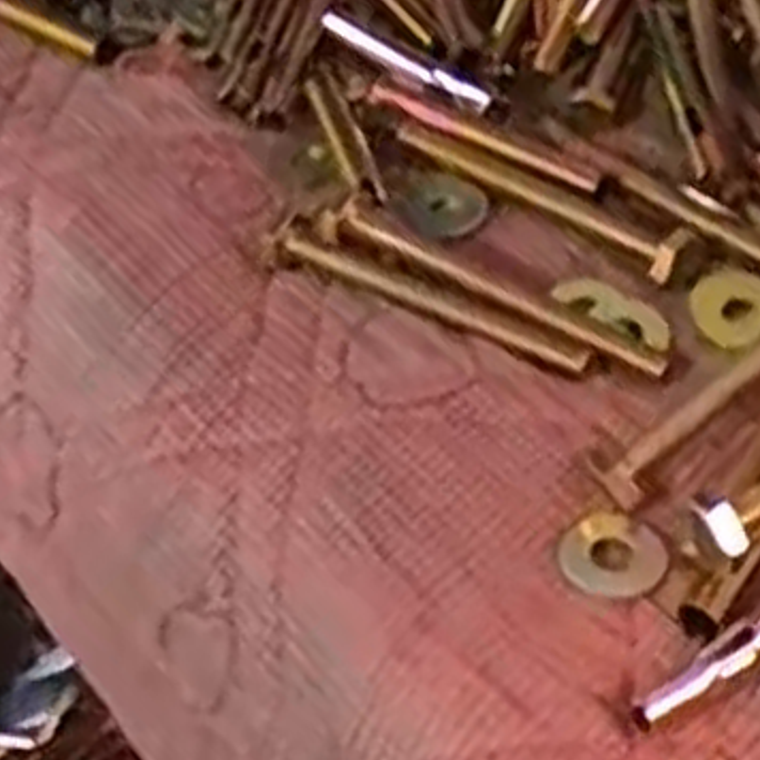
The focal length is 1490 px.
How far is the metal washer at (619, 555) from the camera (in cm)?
34.5
